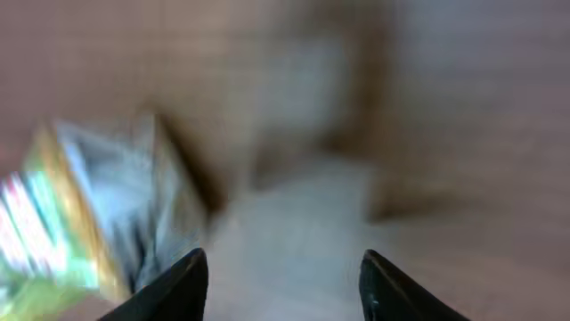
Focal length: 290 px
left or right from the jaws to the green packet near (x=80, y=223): left
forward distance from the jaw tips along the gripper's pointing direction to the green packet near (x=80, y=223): 44 mm
